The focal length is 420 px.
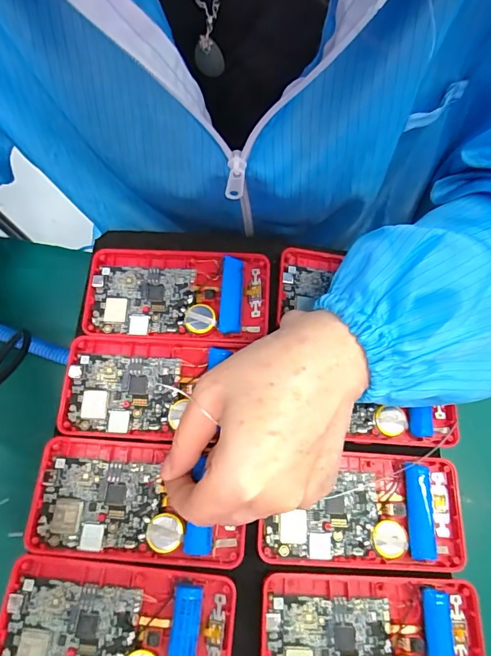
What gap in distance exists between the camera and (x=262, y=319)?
0.905ft

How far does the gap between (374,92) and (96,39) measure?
0.486 ft

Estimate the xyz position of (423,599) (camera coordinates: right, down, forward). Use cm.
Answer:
(9.8, 15.0, 23.2)

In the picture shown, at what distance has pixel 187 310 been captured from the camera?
0.275 m

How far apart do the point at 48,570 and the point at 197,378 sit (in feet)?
0.429

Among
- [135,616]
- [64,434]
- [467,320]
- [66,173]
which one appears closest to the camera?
[467,320]

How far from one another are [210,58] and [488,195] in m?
0.174

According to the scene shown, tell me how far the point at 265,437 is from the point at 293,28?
18.9cm

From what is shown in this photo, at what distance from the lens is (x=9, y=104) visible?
25.7 cm

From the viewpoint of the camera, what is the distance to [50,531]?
234mm

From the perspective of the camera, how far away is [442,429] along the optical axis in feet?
0.899

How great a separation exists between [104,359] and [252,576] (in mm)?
156

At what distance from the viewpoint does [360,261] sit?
213 millimetres

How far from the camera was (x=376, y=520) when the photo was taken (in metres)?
0.247

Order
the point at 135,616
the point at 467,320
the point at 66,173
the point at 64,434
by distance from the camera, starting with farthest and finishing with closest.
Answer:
the point at 66,173 > the point at 64,434 > the point at 135,616 > the point at 467,320

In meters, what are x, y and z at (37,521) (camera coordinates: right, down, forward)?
(-0.116, 0.108, 0.235)

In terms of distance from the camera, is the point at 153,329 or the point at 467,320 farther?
the point at 153,329

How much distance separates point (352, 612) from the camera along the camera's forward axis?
22.8cm

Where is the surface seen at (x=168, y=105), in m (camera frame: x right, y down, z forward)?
(-0.043, -0.125, 0.236)

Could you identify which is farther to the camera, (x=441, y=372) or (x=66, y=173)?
(x=66, y=173)

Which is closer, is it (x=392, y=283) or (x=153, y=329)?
(x=392, y=283)

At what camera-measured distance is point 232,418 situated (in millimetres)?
194

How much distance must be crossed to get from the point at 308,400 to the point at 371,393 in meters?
0.043
